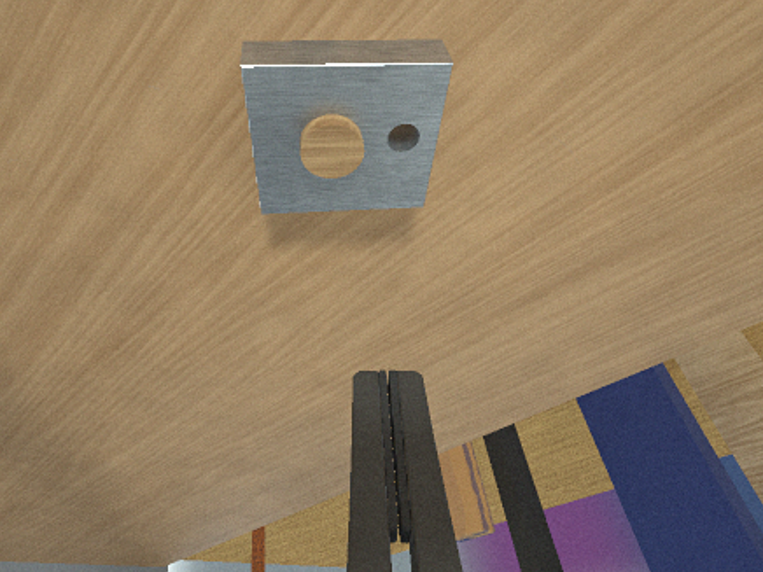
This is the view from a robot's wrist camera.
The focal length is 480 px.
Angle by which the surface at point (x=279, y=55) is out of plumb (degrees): 0
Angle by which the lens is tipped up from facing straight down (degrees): 53
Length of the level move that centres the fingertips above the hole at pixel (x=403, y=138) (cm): 4.3
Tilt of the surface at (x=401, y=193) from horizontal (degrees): 0
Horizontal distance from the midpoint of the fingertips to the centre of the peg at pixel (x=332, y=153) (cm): 2.8
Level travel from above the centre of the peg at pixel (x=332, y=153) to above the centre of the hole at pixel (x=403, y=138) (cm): 3.7
